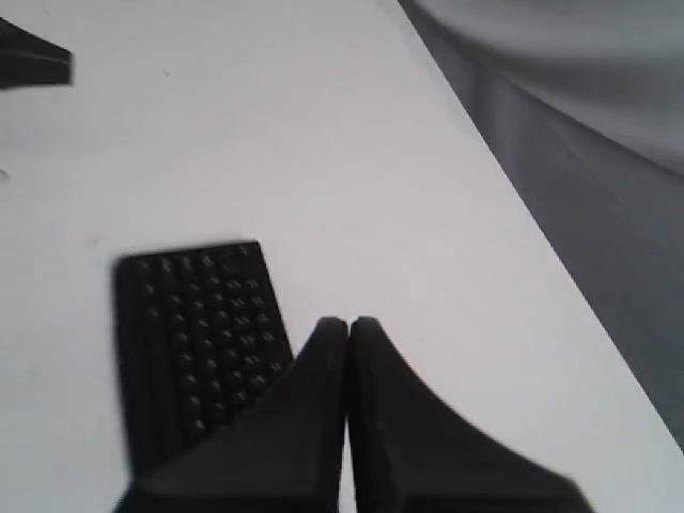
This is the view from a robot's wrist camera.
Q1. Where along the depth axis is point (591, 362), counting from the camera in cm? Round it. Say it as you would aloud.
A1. sixty-two centimetres

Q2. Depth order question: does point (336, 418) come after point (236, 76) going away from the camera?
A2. no

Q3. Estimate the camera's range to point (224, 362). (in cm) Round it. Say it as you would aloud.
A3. forty-seven centimetres

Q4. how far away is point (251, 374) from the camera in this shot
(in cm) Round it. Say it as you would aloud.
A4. forty-seven centimetres

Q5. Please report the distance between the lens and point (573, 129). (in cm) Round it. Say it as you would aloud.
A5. one hundred fifteen centimetres

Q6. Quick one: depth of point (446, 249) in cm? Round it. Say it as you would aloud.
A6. sixty-six centimetres

